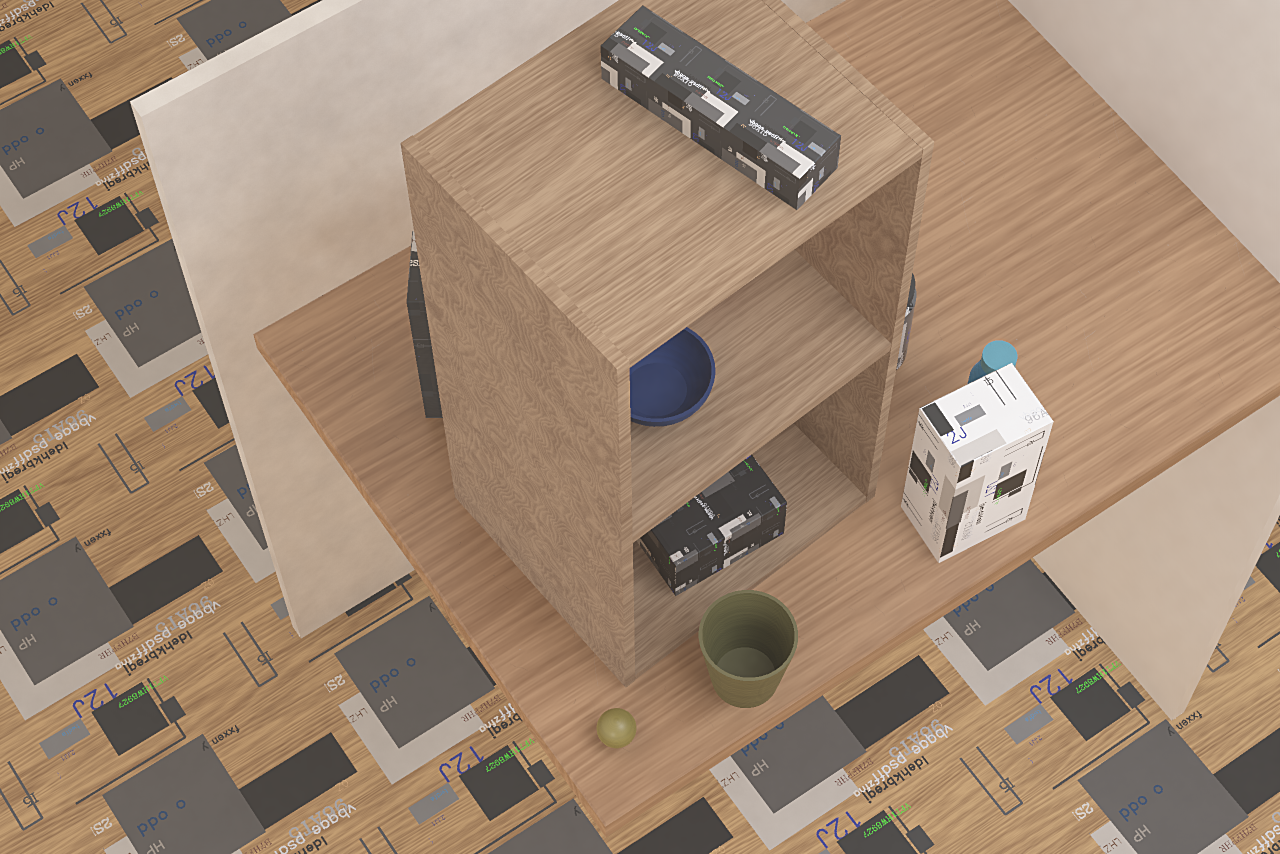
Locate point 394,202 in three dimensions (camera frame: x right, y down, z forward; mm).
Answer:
(-246, -225, 2492)

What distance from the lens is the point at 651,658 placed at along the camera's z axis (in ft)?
6.980

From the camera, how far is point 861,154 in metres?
1.735

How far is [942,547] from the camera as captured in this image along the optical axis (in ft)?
7.064

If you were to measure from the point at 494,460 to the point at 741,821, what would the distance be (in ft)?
3.580

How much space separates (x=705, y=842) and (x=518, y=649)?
917mm

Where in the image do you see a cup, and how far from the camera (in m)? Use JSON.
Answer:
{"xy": [747, 646], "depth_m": 2.138}

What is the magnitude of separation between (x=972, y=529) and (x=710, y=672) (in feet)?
0.885

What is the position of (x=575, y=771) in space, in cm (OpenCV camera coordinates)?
(-5.4, 29.0, 208.9)

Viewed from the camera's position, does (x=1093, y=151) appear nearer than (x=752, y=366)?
No

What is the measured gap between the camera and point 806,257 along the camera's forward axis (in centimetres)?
200.3

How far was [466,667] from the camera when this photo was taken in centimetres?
310.0

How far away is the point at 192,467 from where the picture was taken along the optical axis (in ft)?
10.625

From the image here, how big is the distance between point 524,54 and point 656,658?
0.651 meters

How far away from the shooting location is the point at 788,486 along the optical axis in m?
2.207

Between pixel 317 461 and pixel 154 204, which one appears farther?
pixel 154 204

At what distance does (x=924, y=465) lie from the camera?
6.896ft

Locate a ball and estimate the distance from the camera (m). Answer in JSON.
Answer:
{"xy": [616, 728], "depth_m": 2.073}

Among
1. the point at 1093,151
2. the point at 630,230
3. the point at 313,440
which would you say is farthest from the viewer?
the point at 313,440
